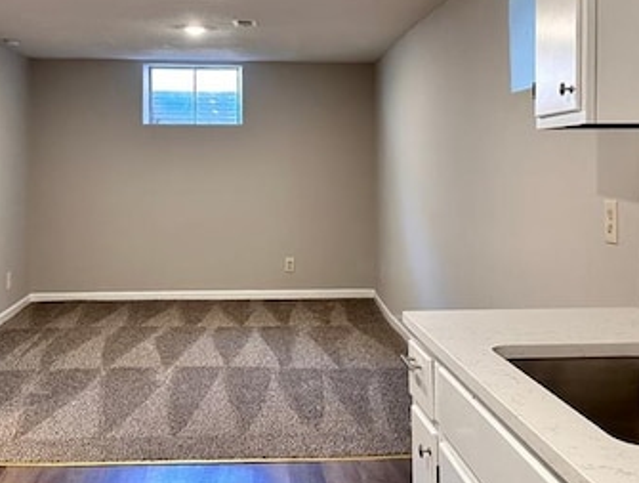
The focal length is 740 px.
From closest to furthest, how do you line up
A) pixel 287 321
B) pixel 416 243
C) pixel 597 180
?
pixel 597 180
pixel 416 243
pixel 287 321

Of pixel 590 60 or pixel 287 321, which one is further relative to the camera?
pixel 287 321

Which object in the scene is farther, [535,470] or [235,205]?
[235,205]

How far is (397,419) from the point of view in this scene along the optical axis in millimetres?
3799

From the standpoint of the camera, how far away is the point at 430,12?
14.1 feet

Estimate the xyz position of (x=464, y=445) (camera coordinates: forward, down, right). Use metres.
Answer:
(1.60, 0.42, 0.30)

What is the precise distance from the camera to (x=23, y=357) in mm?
4873

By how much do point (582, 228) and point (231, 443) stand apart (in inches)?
74.6

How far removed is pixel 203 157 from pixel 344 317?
194 cm

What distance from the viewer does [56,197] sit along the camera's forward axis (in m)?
6.51

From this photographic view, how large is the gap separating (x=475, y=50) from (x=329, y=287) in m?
3.69

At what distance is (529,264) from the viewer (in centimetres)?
290

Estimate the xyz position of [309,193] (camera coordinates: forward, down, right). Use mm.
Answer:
(6747, -447, -91)

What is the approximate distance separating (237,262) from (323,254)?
31.1 inches

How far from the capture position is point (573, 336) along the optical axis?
1.80 meters

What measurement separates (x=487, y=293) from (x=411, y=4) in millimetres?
1748

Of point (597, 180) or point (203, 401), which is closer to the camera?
point (597, 180)

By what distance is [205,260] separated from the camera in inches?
266

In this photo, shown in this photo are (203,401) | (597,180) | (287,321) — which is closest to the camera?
(597,180)

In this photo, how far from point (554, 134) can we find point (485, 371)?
4.50 feet

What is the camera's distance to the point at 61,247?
6.58 metres

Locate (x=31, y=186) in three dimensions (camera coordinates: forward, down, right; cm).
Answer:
(645, -50, -256)

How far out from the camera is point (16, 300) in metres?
6.18
